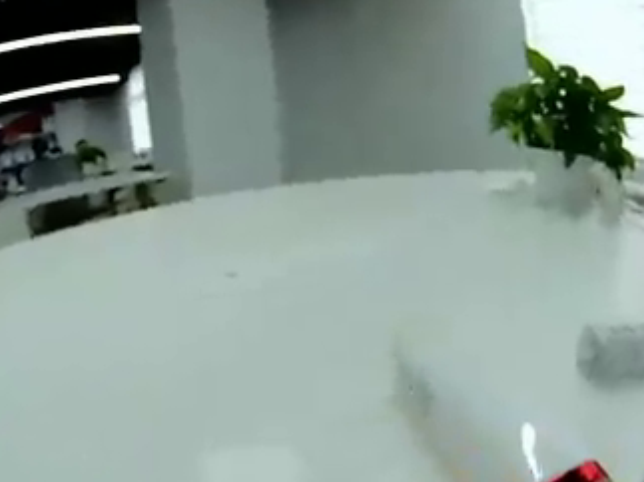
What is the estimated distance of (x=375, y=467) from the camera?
0.525 feet

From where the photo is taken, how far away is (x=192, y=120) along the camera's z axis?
8.263ft

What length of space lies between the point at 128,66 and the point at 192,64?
2.774 m

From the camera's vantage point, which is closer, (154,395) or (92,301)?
(154,395)

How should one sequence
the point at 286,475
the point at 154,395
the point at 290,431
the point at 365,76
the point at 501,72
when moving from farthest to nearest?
the point at 365,76
the point at 501,72
the point at 154,395
the point at 290,431
the point at 286,475

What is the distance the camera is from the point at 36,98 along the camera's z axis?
391.0cm

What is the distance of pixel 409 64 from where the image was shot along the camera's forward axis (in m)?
2.784

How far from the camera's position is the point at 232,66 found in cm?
263.4

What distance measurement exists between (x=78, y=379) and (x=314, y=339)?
0.158 m

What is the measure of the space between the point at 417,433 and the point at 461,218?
1.822 feet

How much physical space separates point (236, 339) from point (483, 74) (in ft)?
8.637

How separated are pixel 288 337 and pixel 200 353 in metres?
0.060

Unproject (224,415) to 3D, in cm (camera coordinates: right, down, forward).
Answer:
(-4.8, 8.7, 19.5)

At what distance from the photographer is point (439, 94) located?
2658mm

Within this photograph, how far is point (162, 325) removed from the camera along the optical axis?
302 mm

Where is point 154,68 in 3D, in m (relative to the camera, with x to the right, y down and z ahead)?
(-1.098, -1.277, 2.664)

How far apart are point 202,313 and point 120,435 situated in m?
0.150

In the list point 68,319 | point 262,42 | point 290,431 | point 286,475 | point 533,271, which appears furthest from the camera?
point 262,42

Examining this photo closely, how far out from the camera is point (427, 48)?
2.640 meters

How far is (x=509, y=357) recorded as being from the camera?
9.84 inches

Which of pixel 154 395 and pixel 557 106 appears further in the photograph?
pixel 557 106

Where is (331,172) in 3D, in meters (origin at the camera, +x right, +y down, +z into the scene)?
(0.096, -0.591, 3.610)

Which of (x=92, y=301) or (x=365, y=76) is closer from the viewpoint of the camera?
(x=92, y=301)
